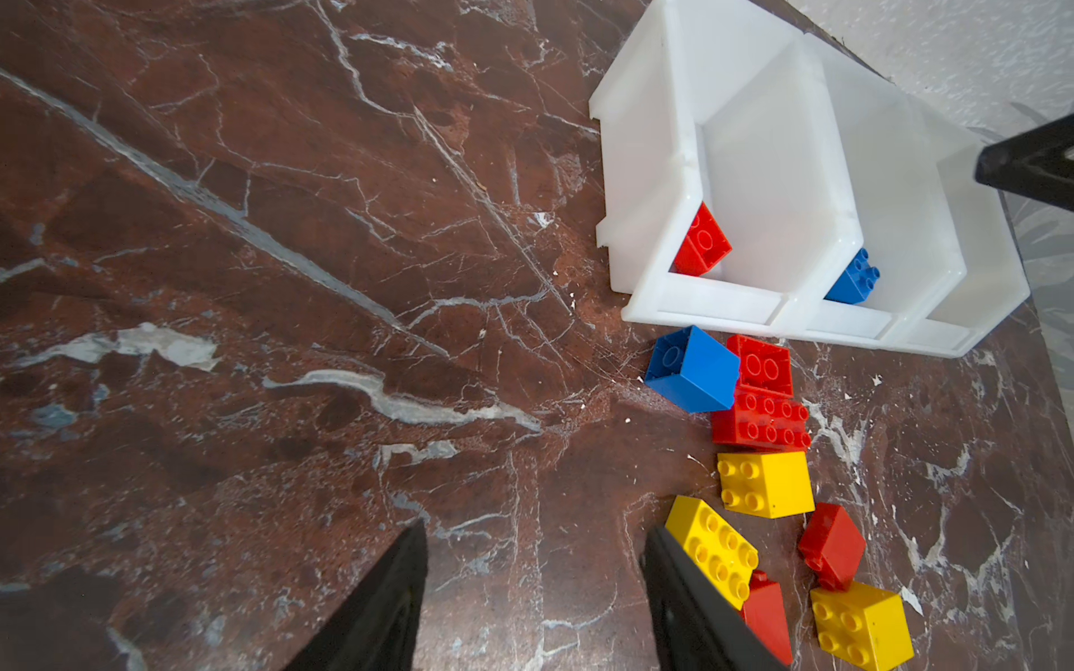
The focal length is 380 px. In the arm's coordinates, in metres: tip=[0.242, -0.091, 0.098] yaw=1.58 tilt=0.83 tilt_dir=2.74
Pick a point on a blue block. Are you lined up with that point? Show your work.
Blue block: pixel (691, 373)
Spot straight below the gripper: (452, 504)
Error right in the image ≈ 0.122 m
Error up in the image ≈ 0.059 m
Image right, in the arm's axes = (cos(yaw), sin(yaw)) = (cos(1.58), sin(1.58)) = (-0.009, 1.000)
Image up, in the arm's axes = (-sin(yaw), cos(yaw)) = (-1.000, -0.009)
Move = error right × image right + error up × image up = 0.122 × (-0.009, 1.000) + 0.059 × (-1.000, -0.009) = (-0.060, 0.121) m
Target = tip + move = (0.242, -0.091) + (-0.060, 0.121) = (0.182, 0.030) m
Length of the move = √((-0.060)² + 0.121²) = 0.135 m
Lined up (within 0.02 m)? 0.135 ≥ 0.02, so no
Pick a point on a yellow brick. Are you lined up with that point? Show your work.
Yellow brick: pixel (721, 553)
Spot straight below the gripper: (452, 504)
Error right in the image ≈ 0.143 m
Error up in the image ≈ -0.029 m
Image right, in the arm's axes = (cos(yaw), sin(yaw)) = (cos(1.58), sin(1.58)) = (-0.009, 1.000)
Image up, in the arm's axes = (-sin(yaw), cos(yaw)) = (-1.000, -0.009)
Move = error right × image right + error up × image up = 0.143 × (-0.009, 1.000) + (-0.029) × (-1.000, -0.009) = (0.028, 0.143) m
Target = tip + move = (0.242, -0.091) + (0.028, 0.143) = (0.270, 0.052) m
Length of the move = √(0.028² + 0.143²) = 0.146 m
Lined up (within 0.02 m)? 0.146 ≥ 0.02, so no
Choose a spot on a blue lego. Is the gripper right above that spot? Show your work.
Blue lego: pixel (856, 283)
Spot straight below the gripper: (452, 504)
Error right in the image ≈ 0.279 m
Error up in the image ≈ 0.129 m
Image right, in the arm's axes = (cos(yaw), sin(yaw)) = (cos(1.58), sin(1.58)) = (-0.009, 1.000)
Image up, in the arm's axes = (-sin(yaw), cos(yaw)) = (-1.000, -0.009)
Move = error right × image right + error up × image up = 0.279 × (-0.009, 1.000) + 0.129 × (-1.000, -0.009) = (-0.132, 0.278) m
Target = tip + move = (0.242, -0.091) + (-0.132, 0.278) = (0.110, 0.187) m
Length of the move = √((-0.132)² + 0.278²) = 0.308 m
Lined up (within 0.02 m)? 0.308 ≥ 0.02, so no
